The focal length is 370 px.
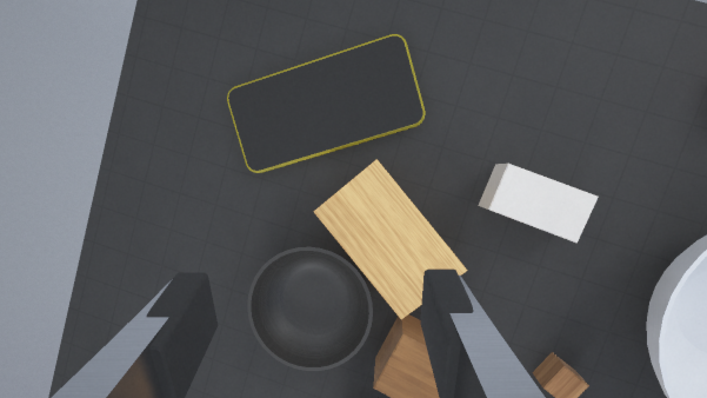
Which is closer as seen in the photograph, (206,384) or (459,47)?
(459,47)

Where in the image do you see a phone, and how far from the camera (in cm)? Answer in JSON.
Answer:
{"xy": [327, 104], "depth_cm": 30.6}

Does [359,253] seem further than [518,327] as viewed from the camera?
No

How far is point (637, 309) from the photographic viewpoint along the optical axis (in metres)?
0.302

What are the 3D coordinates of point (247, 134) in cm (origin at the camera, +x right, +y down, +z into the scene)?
(-9.0, -5.5, 31.4)

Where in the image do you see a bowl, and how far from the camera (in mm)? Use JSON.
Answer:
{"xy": [309, 309], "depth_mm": 325}

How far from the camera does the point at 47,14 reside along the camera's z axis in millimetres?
1040

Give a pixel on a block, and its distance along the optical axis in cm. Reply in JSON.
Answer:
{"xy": [386, 237], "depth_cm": 27.2}

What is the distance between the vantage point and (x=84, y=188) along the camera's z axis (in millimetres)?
1069

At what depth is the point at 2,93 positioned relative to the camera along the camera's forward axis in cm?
107.1

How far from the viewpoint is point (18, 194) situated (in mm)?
1091

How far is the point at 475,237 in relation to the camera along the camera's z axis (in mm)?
310

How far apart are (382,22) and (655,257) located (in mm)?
288

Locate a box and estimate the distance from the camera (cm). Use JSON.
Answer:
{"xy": [538, 201], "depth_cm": 27.1}

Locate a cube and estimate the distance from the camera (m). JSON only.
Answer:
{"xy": [560, 379], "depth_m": 0.288}

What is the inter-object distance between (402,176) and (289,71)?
12.8cm

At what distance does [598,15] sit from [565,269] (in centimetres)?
19.9

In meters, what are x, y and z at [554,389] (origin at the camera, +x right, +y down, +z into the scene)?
(0.156, 0.148, 0.289)

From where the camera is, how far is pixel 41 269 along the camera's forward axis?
1101 millimetres

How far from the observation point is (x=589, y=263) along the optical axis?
303 millimetres

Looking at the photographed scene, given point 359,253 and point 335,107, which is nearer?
point 359,253

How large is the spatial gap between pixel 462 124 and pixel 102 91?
3.648 ft
